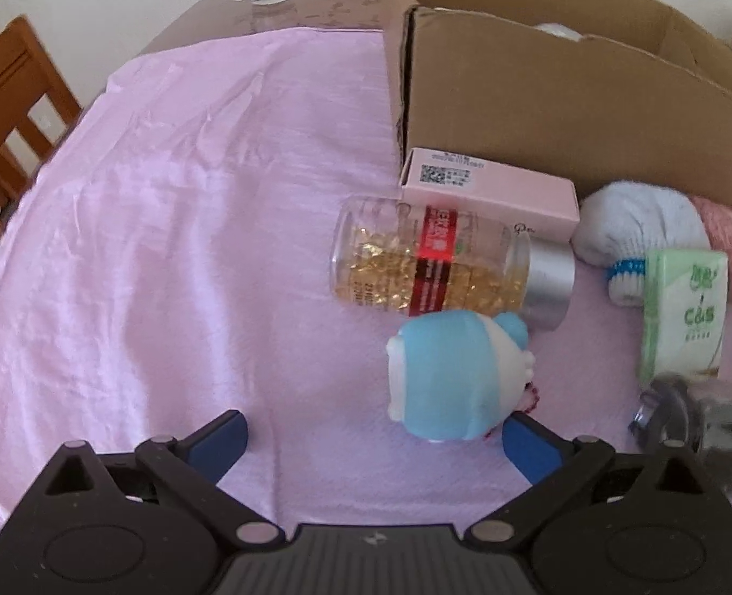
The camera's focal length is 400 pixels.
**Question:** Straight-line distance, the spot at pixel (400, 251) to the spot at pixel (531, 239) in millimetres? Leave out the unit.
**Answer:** 51

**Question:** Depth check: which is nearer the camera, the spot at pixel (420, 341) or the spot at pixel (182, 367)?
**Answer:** spot at pixel (420, 341)

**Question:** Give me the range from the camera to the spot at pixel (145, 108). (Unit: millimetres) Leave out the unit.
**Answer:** 275

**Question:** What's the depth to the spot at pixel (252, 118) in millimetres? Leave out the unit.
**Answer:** 250

